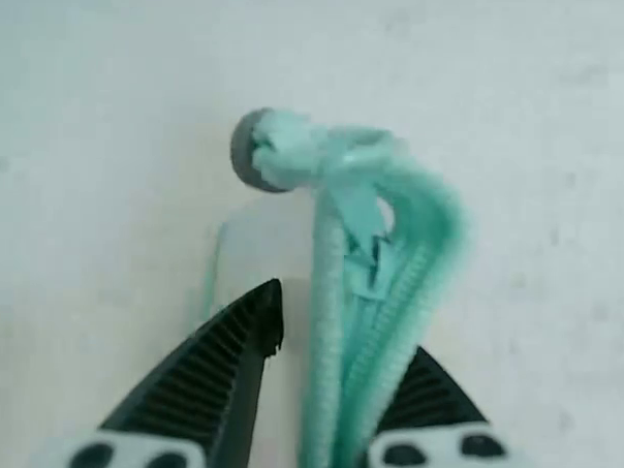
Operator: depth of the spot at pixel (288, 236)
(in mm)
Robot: That's 251 millimeters.
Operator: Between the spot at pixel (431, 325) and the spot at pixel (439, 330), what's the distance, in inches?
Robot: Somewhere around 0.2 inches.
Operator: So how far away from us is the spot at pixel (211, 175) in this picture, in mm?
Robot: The spot at pixel (211, 175) sits about 283 millimeters away.
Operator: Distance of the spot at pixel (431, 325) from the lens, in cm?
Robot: It's 24.0 centimeters away.
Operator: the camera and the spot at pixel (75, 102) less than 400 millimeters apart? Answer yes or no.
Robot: Yes.
